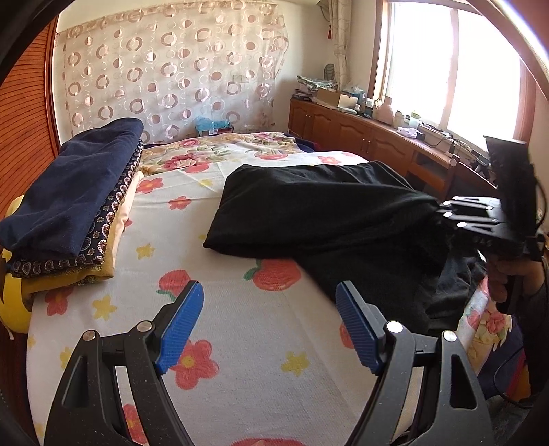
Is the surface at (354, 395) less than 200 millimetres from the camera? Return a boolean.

true

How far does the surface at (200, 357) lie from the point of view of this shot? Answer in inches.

5

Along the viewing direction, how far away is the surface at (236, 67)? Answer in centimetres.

150

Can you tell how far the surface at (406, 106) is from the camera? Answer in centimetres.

129

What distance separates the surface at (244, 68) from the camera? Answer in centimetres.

153

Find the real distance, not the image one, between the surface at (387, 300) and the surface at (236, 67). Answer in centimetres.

210

